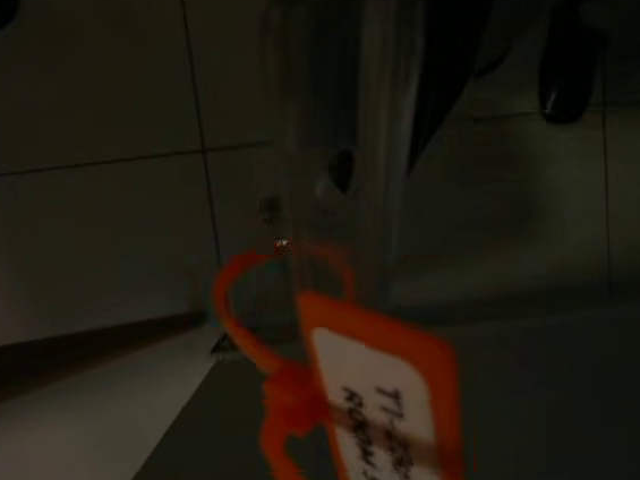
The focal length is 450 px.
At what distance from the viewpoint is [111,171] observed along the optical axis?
27.00 inches

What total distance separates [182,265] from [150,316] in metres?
0.102

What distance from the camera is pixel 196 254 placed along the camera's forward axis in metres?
0.694

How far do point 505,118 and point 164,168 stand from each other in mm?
504

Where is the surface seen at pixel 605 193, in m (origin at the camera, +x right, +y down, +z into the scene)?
(0.420, -0.069, 0.644)

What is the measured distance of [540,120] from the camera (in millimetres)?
629

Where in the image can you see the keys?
(351, 400)

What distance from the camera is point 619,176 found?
638mm

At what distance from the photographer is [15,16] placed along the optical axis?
25.83 inches

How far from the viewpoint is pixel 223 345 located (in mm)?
700

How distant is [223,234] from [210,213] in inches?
1.50

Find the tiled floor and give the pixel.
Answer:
(69, 101)

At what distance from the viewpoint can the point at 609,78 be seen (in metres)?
0.623

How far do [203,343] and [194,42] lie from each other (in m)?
0.452

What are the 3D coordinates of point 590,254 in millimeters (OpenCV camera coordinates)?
(408, 21, 660)

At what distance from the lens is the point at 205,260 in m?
0.694
